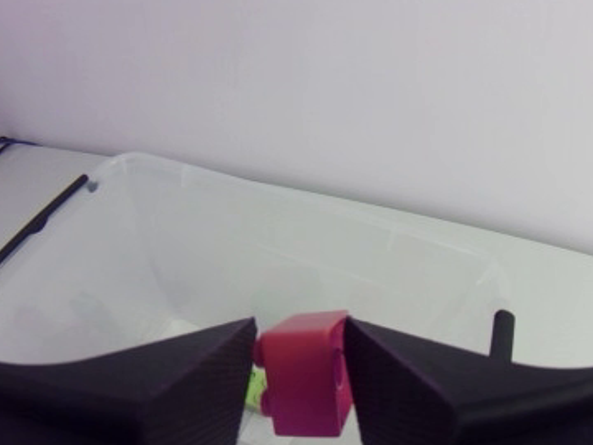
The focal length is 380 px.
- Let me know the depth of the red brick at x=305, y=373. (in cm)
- 9.1 cm
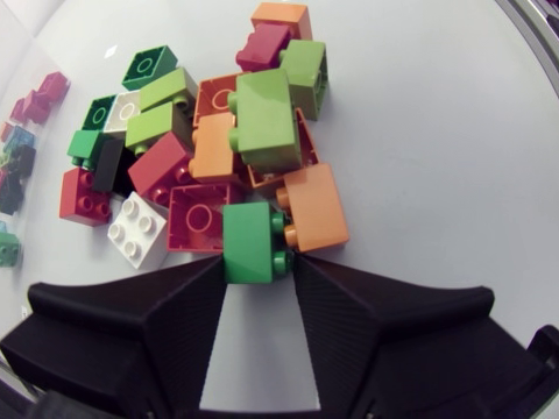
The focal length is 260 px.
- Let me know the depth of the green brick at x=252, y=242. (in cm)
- 10.1 cm
